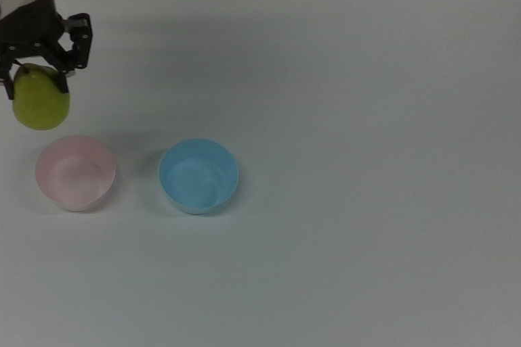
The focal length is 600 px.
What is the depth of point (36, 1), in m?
0.547
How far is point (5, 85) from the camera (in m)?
0.673
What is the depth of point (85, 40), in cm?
62.9
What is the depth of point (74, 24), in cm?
62.0
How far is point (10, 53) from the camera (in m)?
0.614
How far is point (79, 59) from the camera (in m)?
0.655
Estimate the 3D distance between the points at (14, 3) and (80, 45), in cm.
12.6
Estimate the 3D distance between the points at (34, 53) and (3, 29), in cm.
7.5
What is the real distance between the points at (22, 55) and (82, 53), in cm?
6.3
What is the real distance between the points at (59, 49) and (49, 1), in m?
0.101
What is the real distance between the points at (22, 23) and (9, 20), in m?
0.012
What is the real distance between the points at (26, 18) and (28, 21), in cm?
0.4
